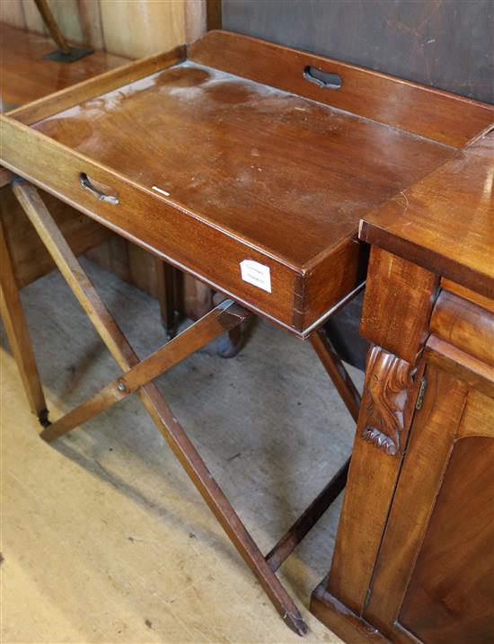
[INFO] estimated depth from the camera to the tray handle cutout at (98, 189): 169 cm
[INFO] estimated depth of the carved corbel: 149 cm
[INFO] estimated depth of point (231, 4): 197 cm
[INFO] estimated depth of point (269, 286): 145 cm
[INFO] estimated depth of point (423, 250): 131 cm
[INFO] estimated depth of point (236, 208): 158 cm
